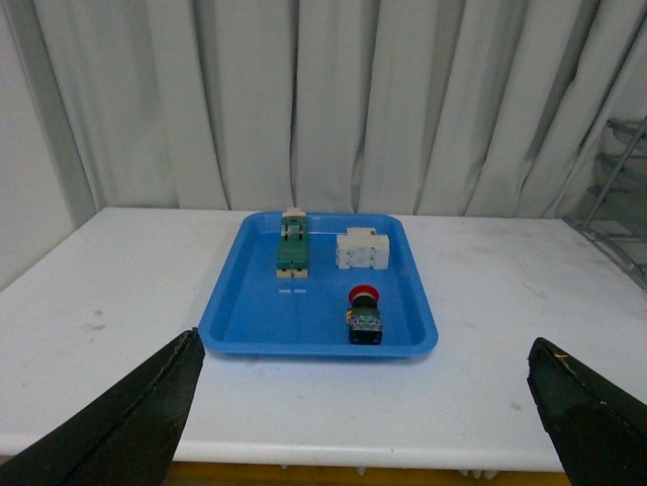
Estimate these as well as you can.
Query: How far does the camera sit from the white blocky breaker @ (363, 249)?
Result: Looks like 58.7 cm.
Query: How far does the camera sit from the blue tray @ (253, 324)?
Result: Looks like 49.6 cm.
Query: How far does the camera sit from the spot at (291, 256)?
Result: Looks like 57.6 cm.
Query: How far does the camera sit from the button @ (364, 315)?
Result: Looks like 46.4 cm.
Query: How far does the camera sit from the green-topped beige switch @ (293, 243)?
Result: Looks like 60.1 cm.
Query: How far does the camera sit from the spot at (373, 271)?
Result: Looks like 59.7 cm.
